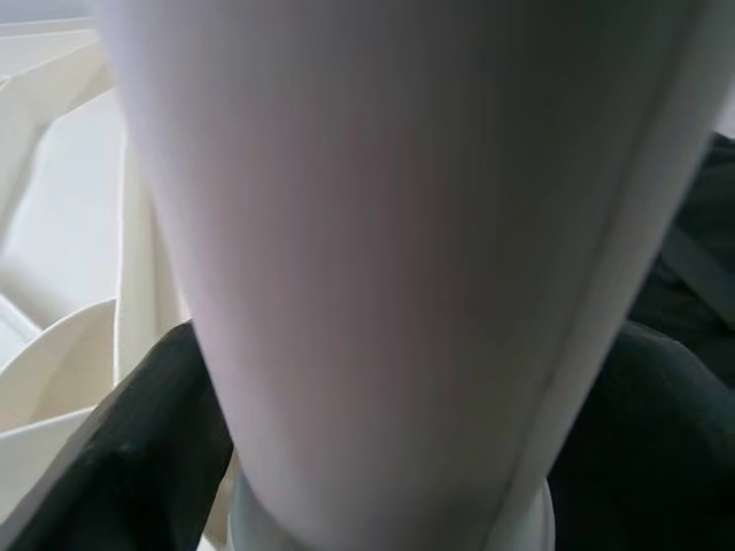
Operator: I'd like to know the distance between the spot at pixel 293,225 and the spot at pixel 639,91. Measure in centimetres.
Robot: 3.7
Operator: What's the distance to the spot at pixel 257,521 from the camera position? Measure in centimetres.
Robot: 6.5
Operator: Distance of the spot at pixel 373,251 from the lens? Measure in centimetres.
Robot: 5.0
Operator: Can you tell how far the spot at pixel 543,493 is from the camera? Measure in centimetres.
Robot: 6.3
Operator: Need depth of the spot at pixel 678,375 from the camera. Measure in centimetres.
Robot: 6.1
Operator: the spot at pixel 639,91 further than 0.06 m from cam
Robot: no
